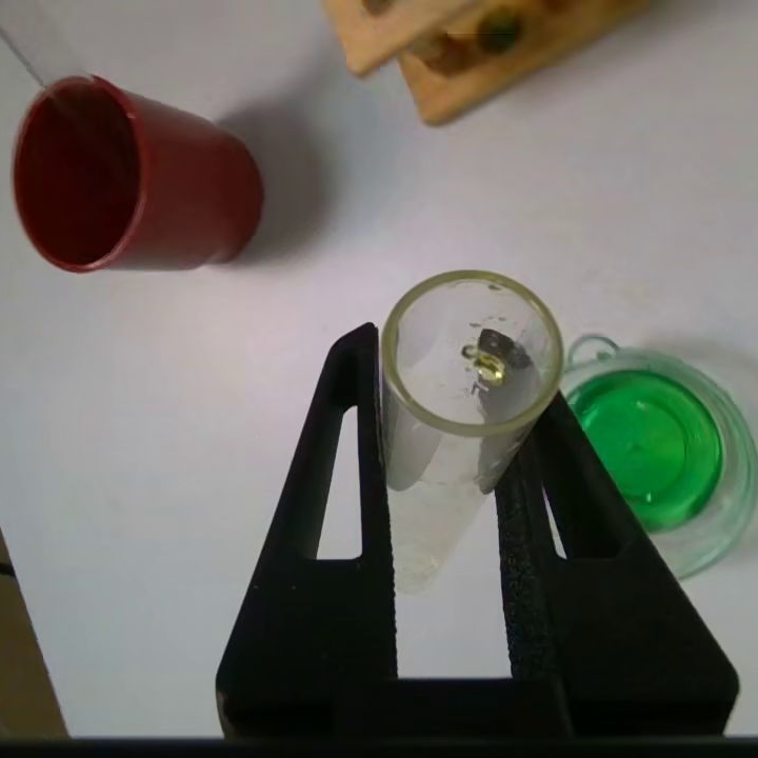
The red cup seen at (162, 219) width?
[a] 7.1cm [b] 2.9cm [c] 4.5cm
[a] 7.1cm
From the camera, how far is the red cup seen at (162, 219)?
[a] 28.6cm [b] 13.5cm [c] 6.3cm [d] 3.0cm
[a] 28.6cm
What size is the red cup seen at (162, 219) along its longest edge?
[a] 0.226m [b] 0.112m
[b] 0.112m
